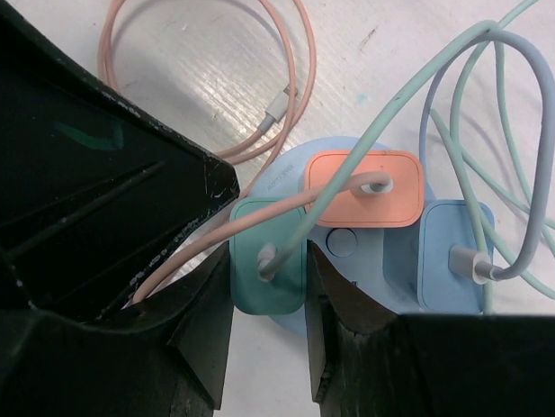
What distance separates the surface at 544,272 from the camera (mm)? approx. 181 millimeters
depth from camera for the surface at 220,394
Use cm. approx. 12.3 centimeters
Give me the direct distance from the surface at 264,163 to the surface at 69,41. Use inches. approx. 4.4 inches
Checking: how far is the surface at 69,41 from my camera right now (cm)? approx. 17.1 centimeters
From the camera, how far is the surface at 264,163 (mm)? approx. 176 millimeters
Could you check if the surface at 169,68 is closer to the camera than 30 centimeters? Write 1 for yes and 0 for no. 1
